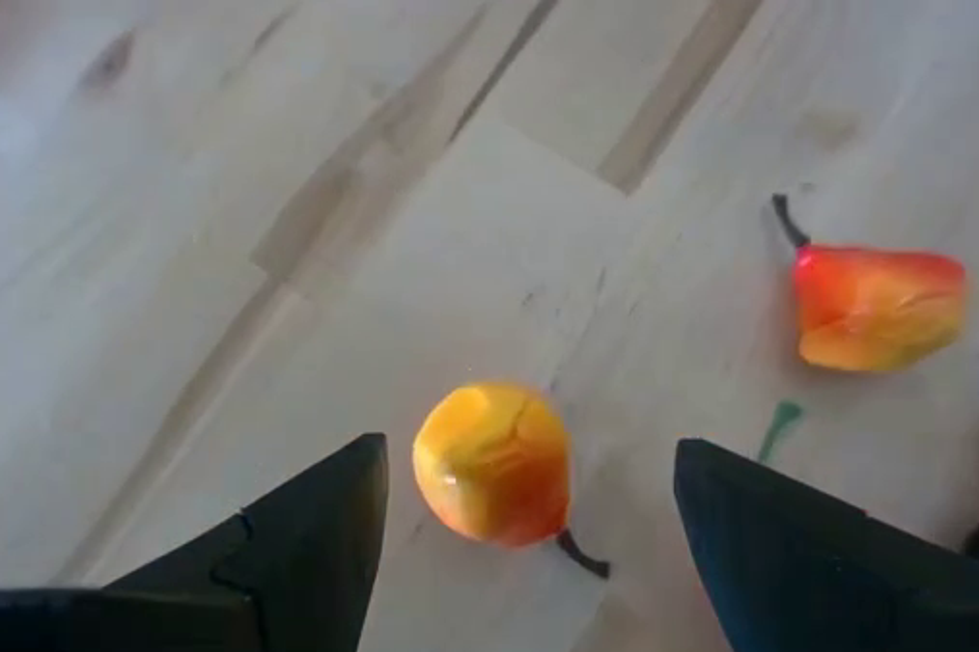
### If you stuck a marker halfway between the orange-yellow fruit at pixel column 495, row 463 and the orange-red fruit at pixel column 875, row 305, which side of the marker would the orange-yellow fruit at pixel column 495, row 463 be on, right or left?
left

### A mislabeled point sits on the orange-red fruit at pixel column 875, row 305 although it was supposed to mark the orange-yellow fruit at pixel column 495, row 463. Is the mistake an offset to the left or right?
right

